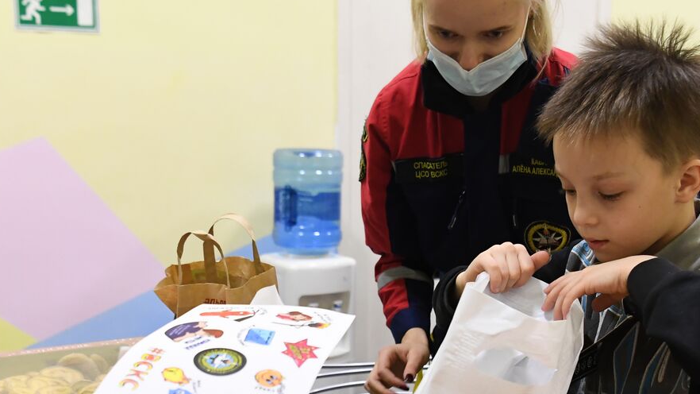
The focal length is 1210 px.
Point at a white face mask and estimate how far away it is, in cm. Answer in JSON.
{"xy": [481, 71], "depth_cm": 213.1}
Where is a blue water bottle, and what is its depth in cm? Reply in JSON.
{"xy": [307, 200], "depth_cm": 412.9}
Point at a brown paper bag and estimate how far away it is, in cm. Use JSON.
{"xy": [215, 275], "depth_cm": 223.4}
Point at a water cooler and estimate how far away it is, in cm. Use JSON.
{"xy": [313, 251], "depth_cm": 405.8}
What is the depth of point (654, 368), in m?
1.808
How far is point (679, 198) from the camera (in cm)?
181.5
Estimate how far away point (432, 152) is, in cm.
232.6
